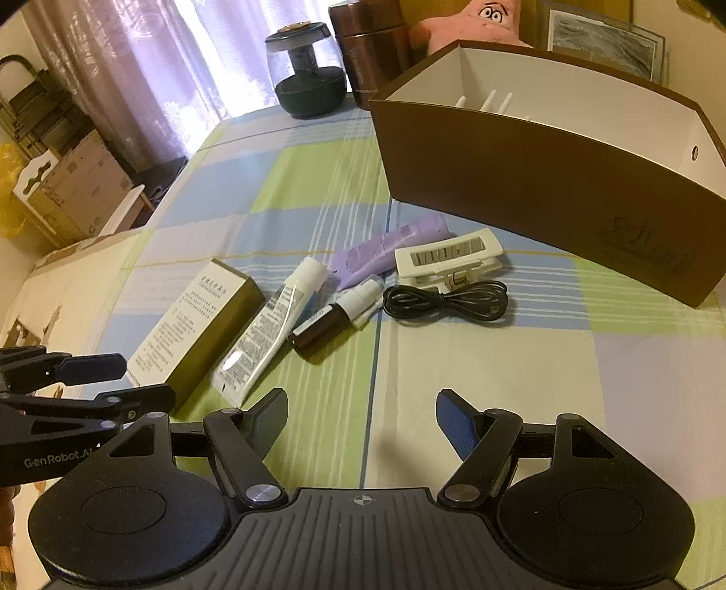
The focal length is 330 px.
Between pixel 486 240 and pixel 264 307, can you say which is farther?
pixel 264 307

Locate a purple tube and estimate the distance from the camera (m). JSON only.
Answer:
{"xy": [389, 245], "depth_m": 0.284}

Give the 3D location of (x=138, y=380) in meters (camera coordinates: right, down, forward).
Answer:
(-0.192, 0.057, 0.245)

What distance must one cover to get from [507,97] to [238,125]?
1.611 feet

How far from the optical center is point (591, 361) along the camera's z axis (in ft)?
0.69

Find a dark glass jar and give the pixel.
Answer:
(308, 73)

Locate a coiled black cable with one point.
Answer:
(447, 301)

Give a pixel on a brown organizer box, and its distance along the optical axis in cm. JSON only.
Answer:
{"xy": [544, 186], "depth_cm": 22.4}

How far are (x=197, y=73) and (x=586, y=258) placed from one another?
5.522 feet

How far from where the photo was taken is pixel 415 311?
25.4 cm

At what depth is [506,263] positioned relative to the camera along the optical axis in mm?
273

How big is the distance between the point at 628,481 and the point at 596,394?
0.18 meters

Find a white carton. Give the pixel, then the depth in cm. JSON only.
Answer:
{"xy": [195, 327], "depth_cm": 26.2}

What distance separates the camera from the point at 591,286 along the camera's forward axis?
0.790 ft

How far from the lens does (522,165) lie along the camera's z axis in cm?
22.1

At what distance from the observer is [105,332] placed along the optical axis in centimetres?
34.1

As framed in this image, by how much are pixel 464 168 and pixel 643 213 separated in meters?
0.15

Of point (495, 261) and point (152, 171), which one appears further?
point (152, 171)

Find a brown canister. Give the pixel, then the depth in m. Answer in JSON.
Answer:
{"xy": [372, 54], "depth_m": 0.393}

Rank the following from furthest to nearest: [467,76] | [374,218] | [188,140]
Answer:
[188,140] → [467,76] → [374,218]

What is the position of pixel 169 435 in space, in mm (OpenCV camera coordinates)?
(-49, 31, 73)

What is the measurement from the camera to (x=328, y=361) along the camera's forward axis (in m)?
0.26

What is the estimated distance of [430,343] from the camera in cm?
25.1
